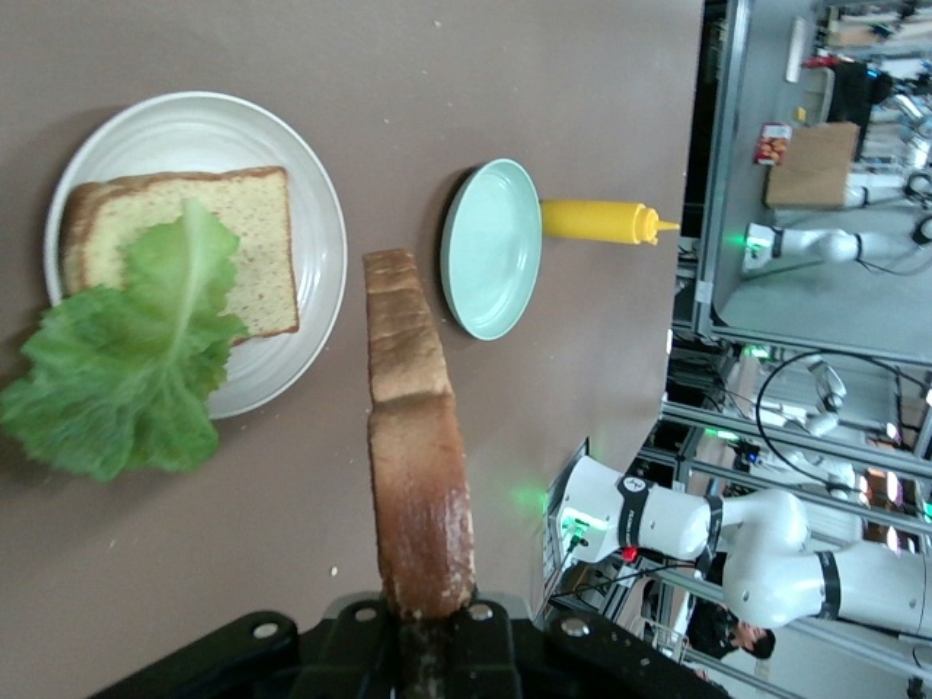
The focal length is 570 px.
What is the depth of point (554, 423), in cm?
95.1
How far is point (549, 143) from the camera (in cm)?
74.1
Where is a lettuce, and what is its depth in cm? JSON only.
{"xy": [108, 401], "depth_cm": 29.4}
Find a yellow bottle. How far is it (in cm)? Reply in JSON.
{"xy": [616, 222], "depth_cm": 67.9}
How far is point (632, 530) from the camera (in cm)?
96.9
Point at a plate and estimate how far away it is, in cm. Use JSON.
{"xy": [490, 248], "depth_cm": 65.3}
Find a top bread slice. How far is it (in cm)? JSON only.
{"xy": [108, 214], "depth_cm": 29.2}
